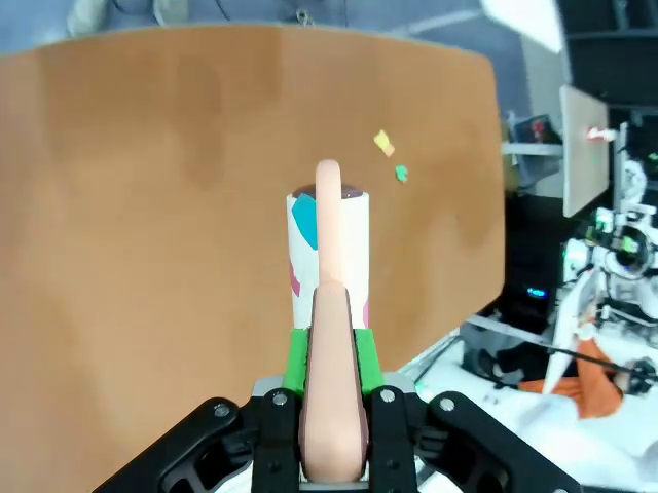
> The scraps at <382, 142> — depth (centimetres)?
56.4
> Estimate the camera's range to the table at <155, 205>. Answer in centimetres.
36.9
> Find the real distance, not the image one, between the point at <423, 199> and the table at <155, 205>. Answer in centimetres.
44.9
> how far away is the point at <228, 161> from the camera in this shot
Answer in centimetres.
41.5
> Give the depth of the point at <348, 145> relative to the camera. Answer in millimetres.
521
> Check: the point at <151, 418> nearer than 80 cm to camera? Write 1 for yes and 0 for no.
1
